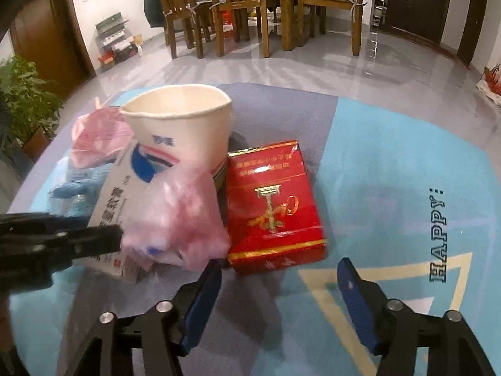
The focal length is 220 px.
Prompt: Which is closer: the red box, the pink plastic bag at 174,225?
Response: the pink plastic bag

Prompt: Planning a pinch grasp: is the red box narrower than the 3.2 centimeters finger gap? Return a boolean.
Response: false

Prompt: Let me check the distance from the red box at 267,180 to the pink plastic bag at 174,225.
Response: 6.7 centimeters

